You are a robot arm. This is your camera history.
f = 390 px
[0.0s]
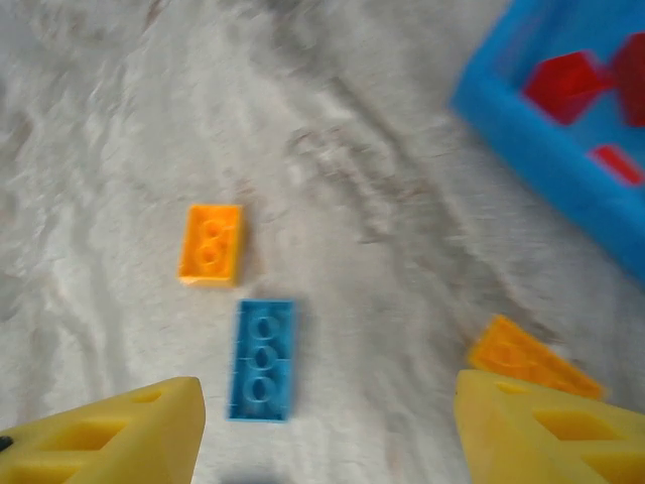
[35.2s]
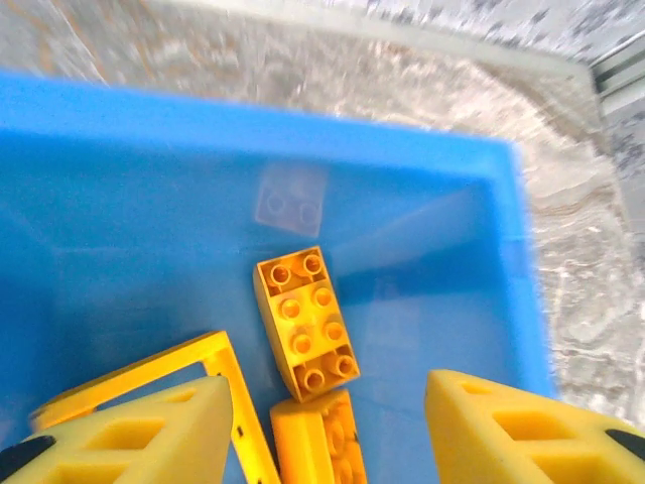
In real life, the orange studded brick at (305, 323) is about 6 centimeters long.
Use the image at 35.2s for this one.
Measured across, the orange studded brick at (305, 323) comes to 3 centimeters.
